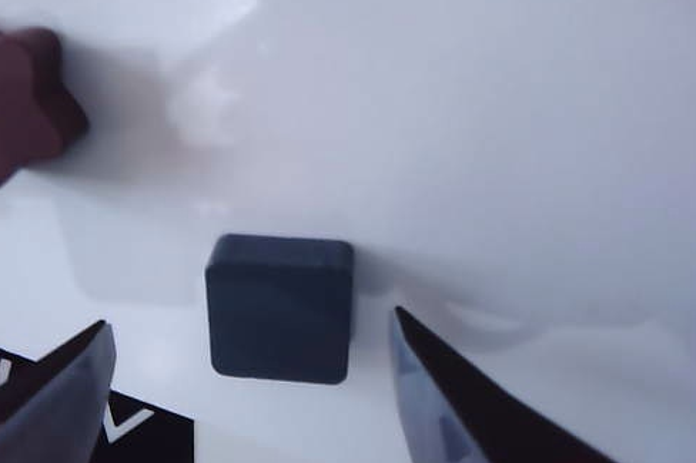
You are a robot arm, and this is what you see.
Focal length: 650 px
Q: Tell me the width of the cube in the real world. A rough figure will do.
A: About 3cm.
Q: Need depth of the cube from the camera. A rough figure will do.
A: About 13cm.
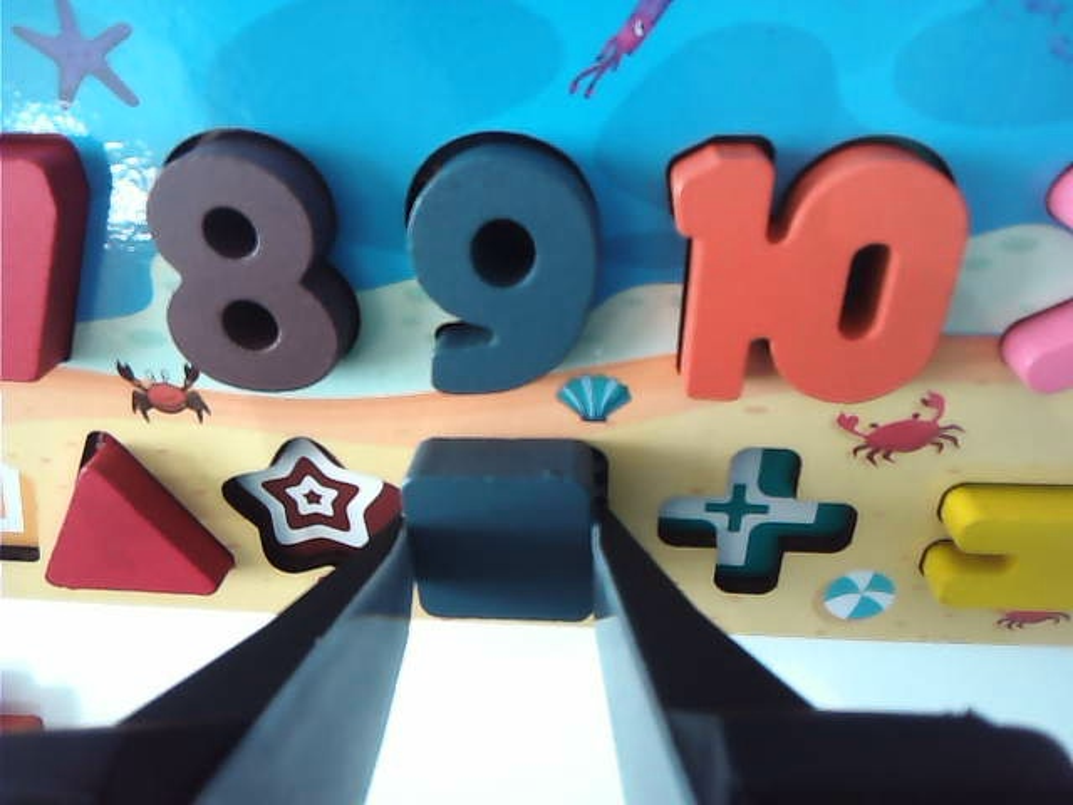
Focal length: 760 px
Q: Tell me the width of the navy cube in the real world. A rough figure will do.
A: About 3cm.
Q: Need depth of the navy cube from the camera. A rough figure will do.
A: About 12cm.
